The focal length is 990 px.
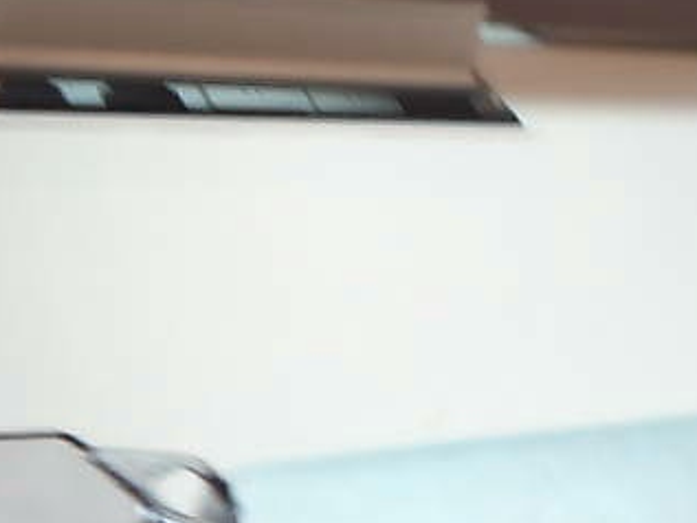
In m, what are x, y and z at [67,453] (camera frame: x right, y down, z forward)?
(-0.077, 0.052, 0.274)

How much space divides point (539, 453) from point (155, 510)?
8.25 inches

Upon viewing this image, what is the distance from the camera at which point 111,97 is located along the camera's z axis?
0.636 metres

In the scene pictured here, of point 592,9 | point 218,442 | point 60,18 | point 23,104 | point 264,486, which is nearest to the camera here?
point 264,486

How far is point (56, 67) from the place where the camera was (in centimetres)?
65.1

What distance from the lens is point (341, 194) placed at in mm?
604

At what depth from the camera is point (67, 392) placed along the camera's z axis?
429mm

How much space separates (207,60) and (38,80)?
0.126m

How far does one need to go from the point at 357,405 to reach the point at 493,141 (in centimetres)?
30.0

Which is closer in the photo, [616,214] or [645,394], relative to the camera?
[645,394]

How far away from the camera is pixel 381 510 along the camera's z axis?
1.271 feet

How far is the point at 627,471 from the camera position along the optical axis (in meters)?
0.435

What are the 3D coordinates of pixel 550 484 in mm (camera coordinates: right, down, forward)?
(83, 91, 419)

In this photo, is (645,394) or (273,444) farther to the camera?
(645,394)

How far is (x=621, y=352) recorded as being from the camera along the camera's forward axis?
1.770 feet

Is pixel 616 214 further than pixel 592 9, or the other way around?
pixel 592 9

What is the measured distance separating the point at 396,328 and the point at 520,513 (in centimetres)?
13.4

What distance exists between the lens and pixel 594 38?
88.3 cm

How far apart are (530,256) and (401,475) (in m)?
0.230

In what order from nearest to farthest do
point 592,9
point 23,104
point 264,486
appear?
point 264,486 < point 23,104 < point 592,9

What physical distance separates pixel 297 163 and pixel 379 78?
0.155 m

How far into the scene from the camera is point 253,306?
0.502m

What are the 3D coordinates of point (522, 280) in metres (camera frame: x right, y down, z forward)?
(0.099, 0.010, 0.573)
